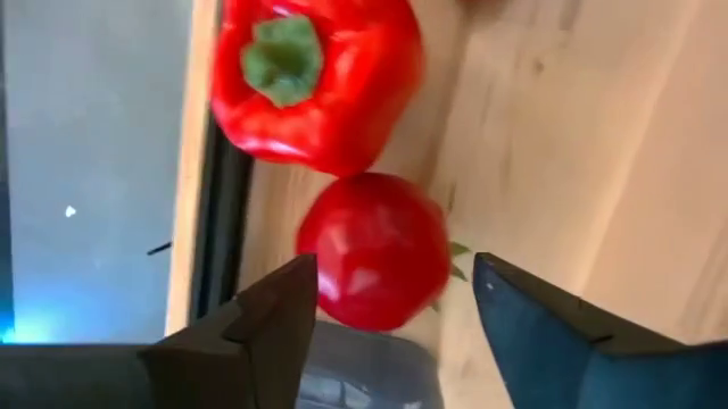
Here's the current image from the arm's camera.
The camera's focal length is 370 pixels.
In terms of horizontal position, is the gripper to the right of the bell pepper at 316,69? yes
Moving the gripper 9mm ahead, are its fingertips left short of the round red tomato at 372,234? yes
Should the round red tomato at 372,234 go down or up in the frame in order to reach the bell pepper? up
